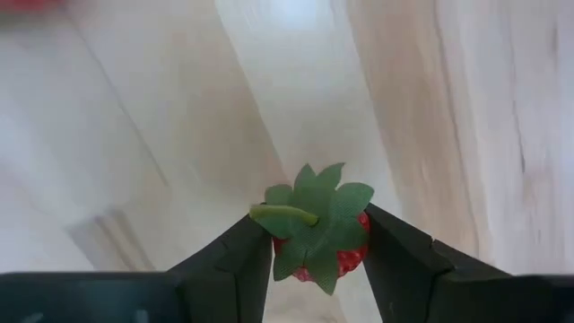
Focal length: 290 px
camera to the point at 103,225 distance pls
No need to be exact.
12 centimetres
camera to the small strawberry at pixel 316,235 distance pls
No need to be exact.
9 centimetres
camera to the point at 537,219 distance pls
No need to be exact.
16 centimetres
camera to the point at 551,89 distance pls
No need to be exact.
13 centimetres
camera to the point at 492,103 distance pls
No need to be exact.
13 centimetres
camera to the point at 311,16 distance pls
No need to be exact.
11 centimetres
